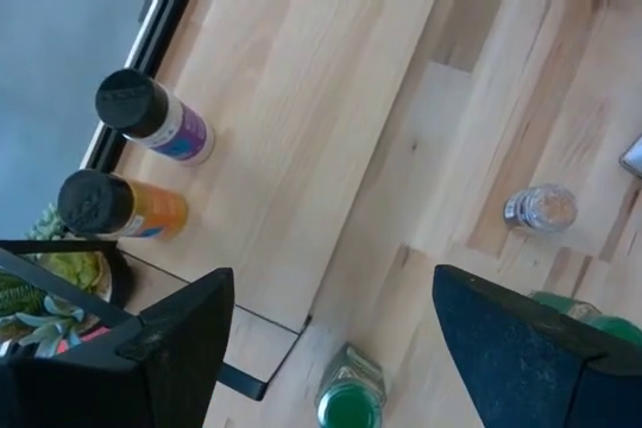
**Measure the sideways offset of the orange-filled jar near (114, 207) from the jaws. No need to be exact.**
The lateral offset of the orange-filled jar near (114, 207) from the gripper fingertips is 13 cm left.

**In this image, is the purple-labelled jar near (140, 108) less than 50 cm from the tips of the fingers?**
yes

**In this picture, how far from the camera is the orange-filled jar near (114, 207)? No need to be exact.**
From the lens, the orange-filled jar near (114, 207) is about 26 cm away.

